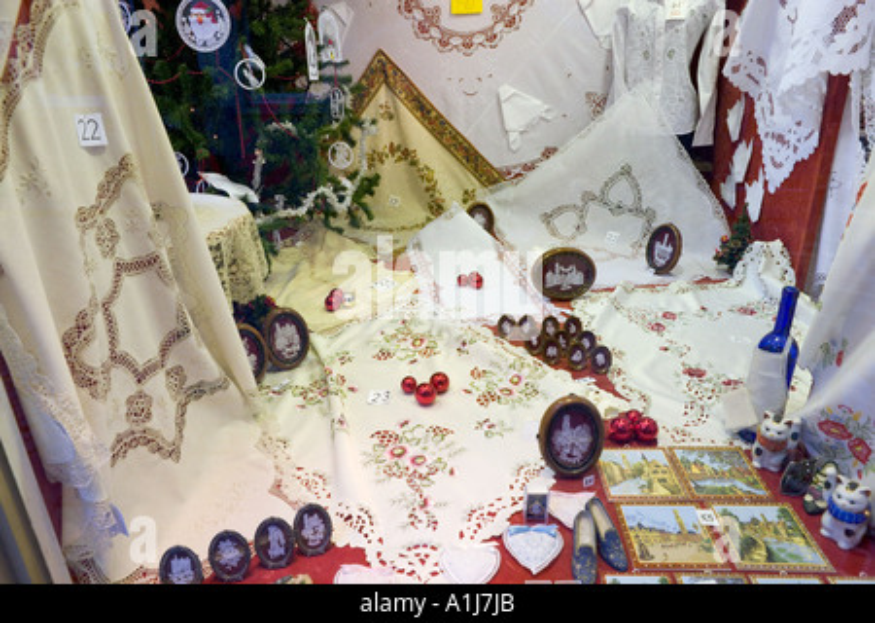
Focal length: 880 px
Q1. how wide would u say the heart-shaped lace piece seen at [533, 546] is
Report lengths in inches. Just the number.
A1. 4.1

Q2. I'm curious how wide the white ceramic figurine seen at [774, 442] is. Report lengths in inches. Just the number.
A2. 2.9

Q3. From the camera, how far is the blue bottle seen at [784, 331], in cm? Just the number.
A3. 174.7

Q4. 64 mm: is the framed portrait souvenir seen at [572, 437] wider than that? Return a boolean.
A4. True

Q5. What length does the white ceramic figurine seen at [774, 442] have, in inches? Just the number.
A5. 4.2

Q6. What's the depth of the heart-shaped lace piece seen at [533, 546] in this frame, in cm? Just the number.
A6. 154.7

